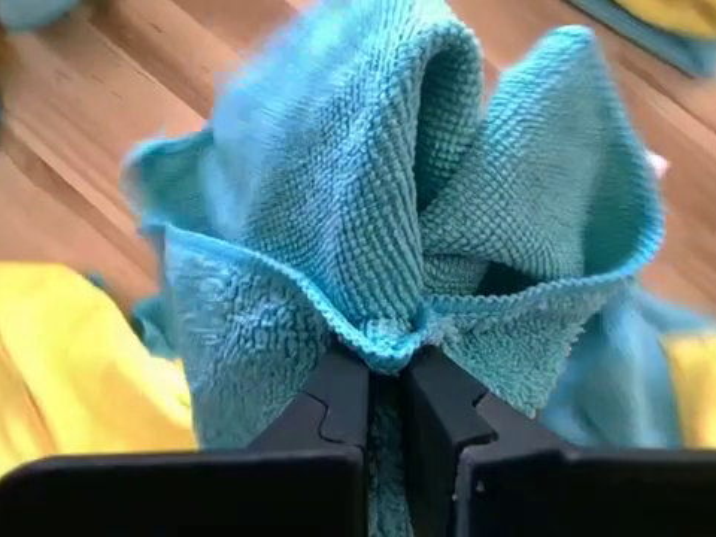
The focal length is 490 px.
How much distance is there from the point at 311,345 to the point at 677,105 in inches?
11.05

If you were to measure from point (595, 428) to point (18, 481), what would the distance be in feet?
0.848

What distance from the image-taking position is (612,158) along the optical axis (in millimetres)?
120

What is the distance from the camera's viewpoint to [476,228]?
0.100 meters

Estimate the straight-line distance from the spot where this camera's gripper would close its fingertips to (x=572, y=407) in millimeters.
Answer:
178

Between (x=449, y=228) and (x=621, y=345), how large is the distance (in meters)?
0.167

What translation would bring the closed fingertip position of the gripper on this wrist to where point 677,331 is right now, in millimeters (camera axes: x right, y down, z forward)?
(159, 14, 146)

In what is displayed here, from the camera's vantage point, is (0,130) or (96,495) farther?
(0,130)

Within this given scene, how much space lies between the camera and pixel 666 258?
273mm

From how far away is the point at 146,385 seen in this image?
0.779ft

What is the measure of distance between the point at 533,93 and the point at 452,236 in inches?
1.46

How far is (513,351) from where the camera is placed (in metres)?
0.104

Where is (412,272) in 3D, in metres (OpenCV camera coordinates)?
(0.010, 0.001, 0.093)

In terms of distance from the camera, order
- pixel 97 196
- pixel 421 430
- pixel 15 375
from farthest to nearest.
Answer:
pixel 97 196, pixel 15 375, pixel 421 430

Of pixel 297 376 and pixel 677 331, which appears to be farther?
pixel 677 331

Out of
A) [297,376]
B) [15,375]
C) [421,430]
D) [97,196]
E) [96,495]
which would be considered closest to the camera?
[96,495]

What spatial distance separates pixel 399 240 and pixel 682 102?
26.6 cm

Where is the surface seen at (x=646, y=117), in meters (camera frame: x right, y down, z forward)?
(0.162, -0.085, 0.275)

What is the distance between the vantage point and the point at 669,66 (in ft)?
0.899

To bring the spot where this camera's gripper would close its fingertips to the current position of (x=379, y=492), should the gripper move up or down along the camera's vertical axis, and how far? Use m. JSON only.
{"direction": "down", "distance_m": 0.022}

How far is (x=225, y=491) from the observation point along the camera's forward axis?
0.034 m

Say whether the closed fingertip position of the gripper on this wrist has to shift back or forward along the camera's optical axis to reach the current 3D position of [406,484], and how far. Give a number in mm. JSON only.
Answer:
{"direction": "back", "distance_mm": 24}

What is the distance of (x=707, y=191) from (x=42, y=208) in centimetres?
40.1

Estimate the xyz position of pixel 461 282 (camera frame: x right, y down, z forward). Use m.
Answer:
(0.022, 0.003, 0.103)

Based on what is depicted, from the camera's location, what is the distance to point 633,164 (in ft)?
0.393

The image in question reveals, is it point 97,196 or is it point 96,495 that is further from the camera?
point 97,196

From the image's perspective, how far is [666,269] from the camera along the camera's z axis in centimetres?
27.3
